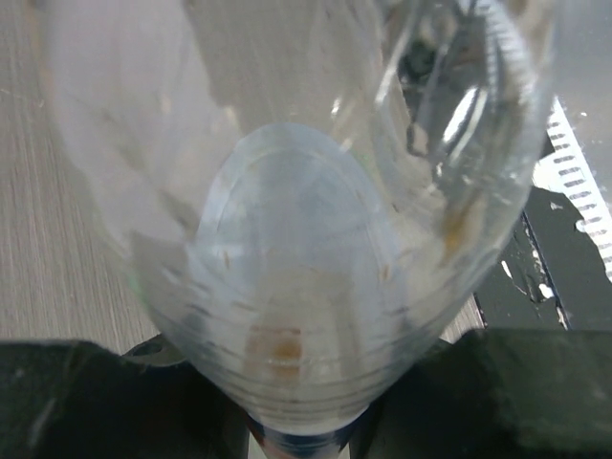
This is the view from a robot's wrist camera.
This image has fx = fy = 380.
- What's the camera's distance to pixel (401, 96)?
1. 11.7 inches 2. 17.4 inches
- 1
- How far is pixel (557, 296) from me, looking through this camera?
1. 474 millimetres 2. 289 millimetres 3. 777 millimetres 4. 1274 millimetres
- 2
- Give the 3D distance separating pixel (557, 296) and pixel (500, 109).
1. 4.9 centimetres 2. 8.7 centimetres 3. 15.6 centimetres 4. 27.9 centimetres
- 3
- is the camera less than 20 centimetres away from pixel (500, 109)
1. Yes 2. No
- 2
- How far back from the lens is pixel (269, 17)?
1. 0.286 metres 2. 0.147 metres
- 1
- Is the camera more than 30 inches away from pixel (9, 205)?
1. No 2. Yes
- 1
